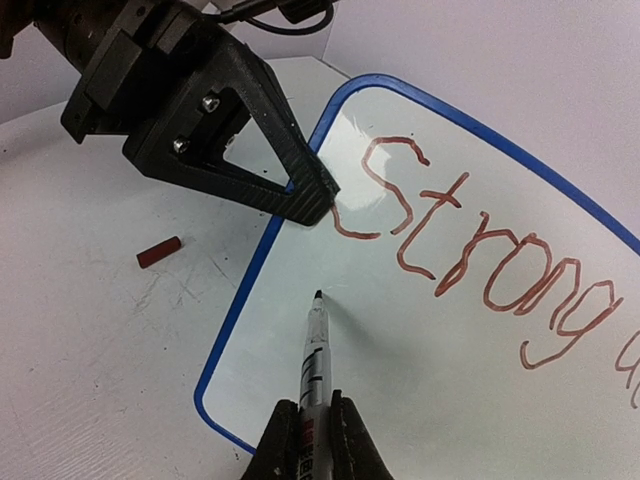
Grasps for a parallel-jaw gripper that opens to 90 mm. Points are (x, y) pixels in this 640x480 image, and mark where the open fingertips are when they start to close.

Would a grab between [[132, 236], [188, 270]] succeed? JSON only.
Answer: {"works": false, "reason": "slips"}

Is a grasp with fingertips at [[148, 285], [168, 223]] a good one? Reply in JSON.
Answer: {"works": false, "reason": "slips"}

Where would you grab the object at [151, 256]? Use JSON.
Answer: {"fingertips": [[127, 271], [188, 236]]}

